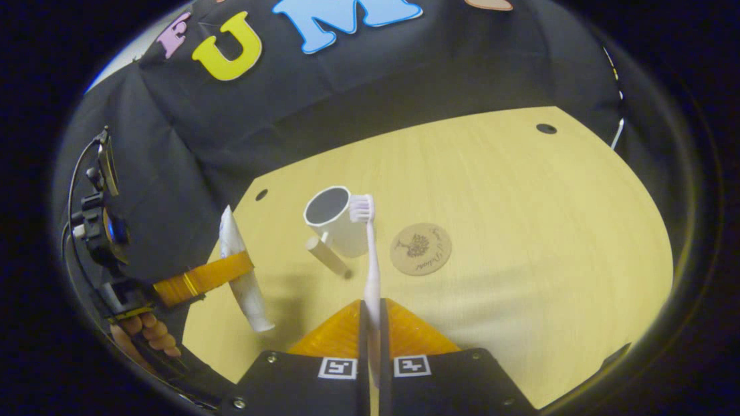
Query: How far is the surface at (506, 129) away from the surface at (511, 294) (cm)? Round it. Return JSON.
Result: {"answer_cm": 43}
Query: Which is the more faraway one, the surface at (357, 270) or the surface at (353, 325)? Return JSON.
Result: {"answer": "surface at (357, 270)"}
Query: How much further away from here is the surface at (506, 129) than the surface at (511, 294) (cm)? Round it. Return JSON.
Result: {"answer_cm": 22}
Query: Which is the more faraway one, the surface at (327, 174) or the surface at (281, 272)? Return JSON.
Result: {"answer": "surface at (327, 174)"}
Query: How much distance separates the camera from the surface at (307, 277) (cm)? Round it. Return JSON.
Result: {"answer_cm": 32}
